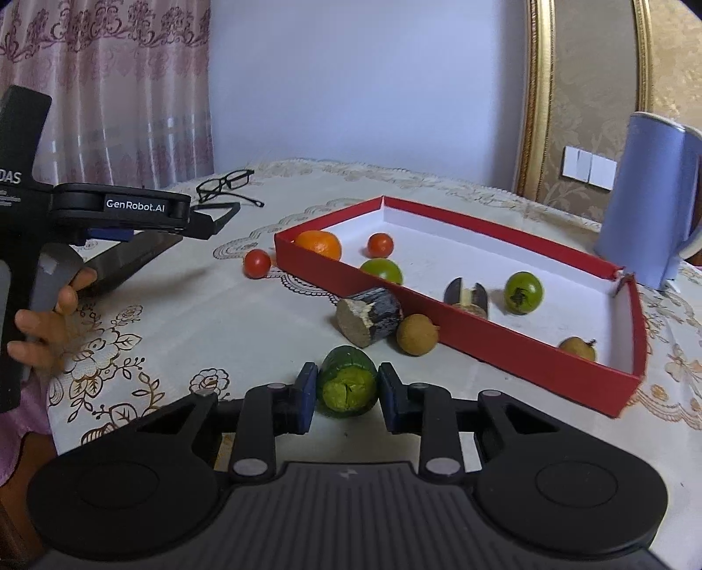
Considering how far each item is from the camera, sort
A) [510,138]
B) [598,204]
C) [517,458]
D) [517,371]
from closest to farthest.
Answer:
[517,458] < [517,371] < [598,204] < [510,138]

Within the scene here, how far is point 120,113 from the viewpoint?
0.844 m

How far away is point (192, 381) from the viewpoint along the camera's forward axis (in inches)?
7.27

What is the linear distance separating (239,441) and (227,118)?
146.3 cm

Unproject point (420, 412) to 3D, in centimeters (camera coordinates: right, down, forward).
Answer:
(2.2, 3.6, 9.2)

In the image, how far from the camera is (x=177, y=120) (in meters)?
1.122

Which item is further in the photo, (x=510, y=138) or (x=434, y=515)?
(x=510, y=138)

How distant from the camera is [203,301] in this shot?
261 millimetres

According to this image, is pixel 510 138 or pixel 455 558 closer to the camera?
pixel 455 558

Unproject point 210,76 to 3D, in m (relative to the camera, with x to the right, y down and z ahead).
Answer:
(-0.598, -0.949, 1.125)

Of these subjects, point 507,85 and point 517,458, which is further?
point 507,85

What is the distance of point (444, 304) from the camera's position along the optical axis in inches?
7.95

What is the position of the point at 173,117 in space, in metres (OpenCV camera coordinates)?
(-0.725, -0.734, 1.091)

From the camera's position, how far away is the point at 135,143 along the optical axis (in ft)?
3.141

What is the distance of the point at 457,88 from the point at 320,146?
1.740 ft

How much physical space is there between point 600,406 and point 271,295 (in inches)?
10.37

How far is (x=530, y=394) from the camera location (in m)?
0.177

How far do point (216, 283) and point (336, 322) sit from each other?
0.124 metres

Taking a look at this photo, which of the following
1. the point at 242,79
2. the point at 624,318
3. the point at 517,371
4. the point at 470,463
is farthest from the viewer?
the point at 242,79

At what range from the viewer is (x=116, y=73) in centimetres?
73.8

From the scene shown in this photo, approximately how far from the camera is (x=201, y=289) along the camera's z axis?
0.277 metres

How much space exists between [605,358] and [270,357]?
256mm

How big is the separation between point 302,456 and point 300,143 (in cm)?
119.1
